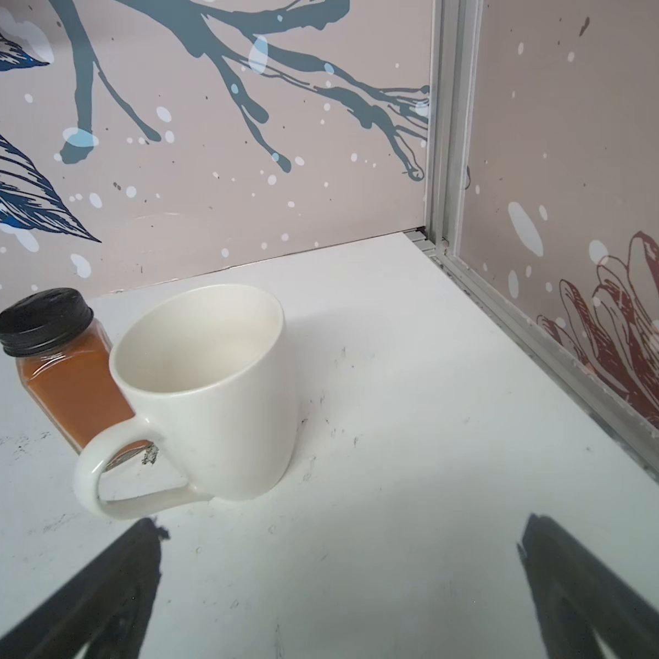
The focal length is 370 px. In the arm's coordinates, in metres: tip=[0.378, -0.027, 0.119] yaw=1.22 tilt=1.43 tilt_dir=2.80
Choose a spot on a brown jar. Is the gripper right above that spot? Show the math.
Brown jar: at (49, 333)
Spot straight below the gripper: below the picture
Gap right in the picture ~ -0.156 m
Gap up in the picture ~ 0.105 m
Picture right, in the arm's axes = (cos(yaw), sin(yaw)) = (cos(1.22), sin(1.22)) = (0.344, 0.939)
Picture up, in the arm's axes = (-sin(yaw), cos(yaw)) = (-0.939, 0.344)
Move = gap right * picture right + gap up * picture up = -0.156 * (0.344, 0.939) + 0.105 * (-0.939, 0.344) = (-0.152, -0.110) m
New position = tip + move = (0.378, -0.027) + (-0.152, -0.110) = (0.226, -0.137) m
Distance to move = sqrt((-0.152)**2 + (-0.110)**2) = 0.188 m
Lined up (within 0.02 m)? 0.188 >= 0.02, so no
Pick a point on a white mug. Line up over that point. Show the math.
White mug: at (202, 360)
Spot straight below the gripper: below the picture
Gap right in the picture ~ -0.089 m
Gap up in the picture ~ 0.121 m
Picture right, in the arm's axes = (cos(yaw), sin(yaw)) = (cos(1.22), sin(1.22)) = (0.344, 0.939)
Picture up, in the arm's axes = (-sin(yaw), cos(yaw)) = (-0.939, 0.344)
Move = gap right * picture right + gap up * picture up = -0.089 * (0.344, 0.939) + 0.121 * (-0.939, 0.344) = (-0.144, -0.042) m
New position = tip + move = (0.378, -0.027) + (-0.144, -0.042) = (0.234, -0.069) m
Distance to move = sqrt((-0.144)**2 + (-0.042)**2) = 0.150 m
Lined up before the move (within 0.02 m)? 0.150 >= 0.02, so no
